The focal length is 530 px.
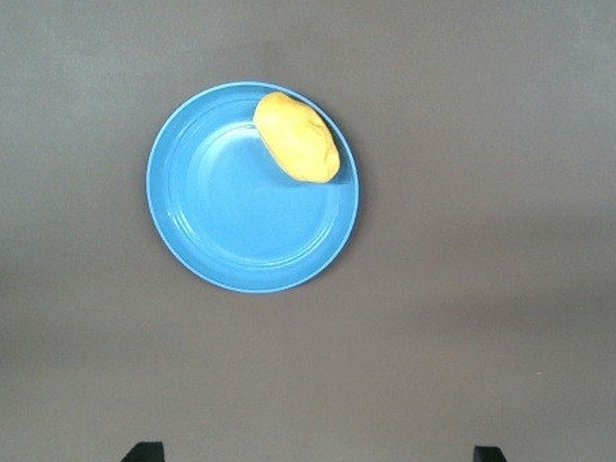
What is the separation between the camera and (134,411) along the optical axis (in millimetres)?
581

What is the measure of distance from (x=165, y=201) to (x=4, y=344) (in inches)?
9.58

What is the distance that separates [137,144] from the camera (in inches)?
20.61

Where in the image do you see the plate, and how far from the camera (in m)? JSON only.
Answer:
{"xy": [234, 229], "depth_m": 0.525}

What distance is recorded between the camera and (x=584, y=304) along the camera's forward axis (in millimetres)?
520

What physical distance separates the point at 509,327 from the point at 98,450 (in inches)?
18.68

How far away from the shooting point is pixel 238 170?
0.513 metres

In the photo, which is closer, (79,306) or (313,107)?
(313,107)

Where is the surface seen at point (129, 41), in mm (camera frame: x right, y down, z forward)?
(-162, -173, 506)

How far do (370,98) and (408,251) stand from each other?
153 mm

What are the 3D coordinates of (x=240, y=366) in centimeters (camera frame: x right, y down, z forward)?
(-7.2, 14.5, 56.1)

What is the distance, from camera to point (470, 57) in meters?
0.485

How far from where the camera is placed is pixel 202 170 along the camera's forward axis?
515mm

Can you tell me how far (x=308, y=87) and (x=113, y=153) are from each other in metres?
0.198

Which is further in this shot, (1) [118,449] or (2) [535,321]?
(1) [118,449]

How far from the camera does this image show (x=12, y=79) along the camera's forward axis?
0.521m

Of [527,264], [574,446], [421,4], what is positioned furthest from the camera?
[574,446]

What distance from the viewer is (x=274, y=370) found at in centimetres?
56.0
